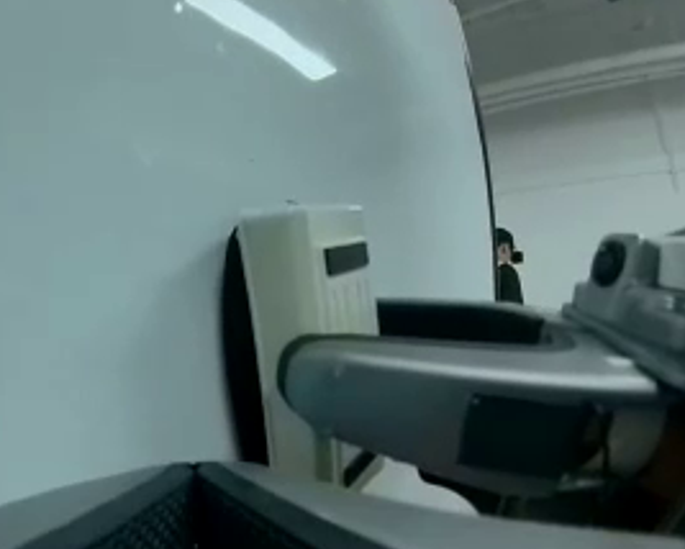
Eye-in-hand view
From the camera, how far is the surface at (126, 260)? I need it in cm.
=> 10.9 centimetres
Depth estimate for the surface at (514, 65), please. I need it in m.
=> 3.151 metres
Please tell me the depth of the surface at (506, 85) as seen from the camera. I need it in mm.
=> 3288 millimetres
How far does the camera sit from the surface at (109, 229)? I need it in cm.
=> 10.3 centimetres
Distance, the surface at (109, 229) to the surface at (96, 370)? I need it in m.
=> 0.045 metres
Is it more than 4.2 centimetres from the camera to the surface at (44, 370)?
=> yes
